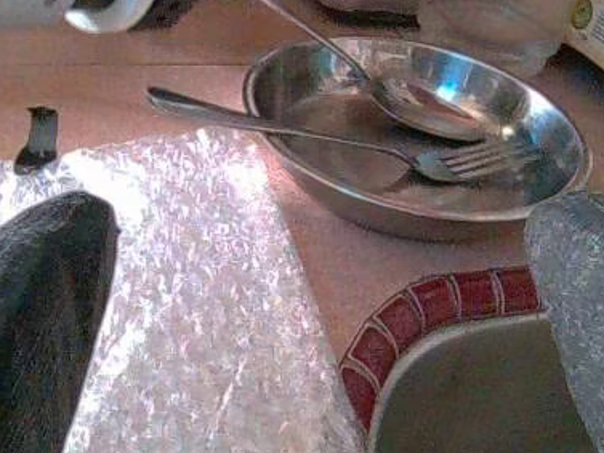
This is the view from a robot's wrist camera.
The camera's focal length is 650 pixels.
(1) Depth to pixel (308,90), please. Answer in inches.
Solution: 13.1in
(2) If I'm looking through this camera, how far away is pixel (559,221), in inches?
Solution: 3.6in
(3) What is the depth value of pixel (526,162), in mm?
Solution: 309mm
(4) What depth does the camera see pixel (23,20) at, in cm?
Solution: 23.3cm
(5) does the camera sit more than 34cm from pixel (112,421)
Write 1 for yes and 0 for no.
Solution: 0
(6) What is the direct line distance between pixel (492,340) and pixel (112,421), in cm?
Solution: 16.2cm
